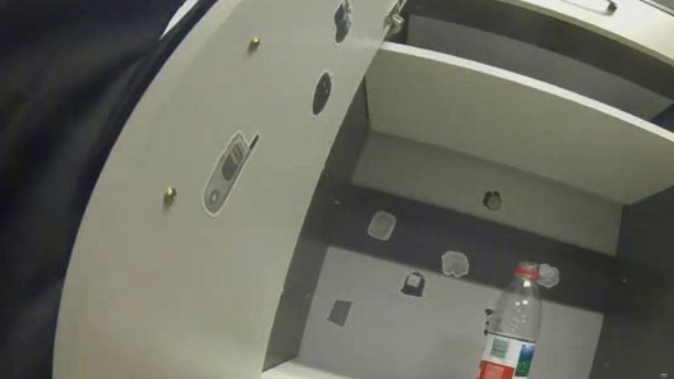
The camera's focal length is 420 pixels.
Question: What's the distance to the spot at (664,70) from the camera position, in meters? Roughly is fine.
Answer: 0.43 meters

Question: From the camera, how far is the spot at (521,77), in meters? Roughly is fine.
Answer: 0.43 meters

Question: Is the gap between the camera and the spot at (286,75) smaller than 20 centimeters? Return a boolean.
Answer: false

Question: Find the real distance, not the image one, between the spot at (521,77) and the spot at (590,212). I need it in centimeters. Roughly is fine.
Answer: 34 centimeters

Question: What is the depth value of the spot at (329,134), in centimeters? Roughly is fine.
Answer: 42 centimeters

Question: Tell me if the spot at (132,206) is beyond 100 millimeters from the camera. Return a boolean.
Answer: true

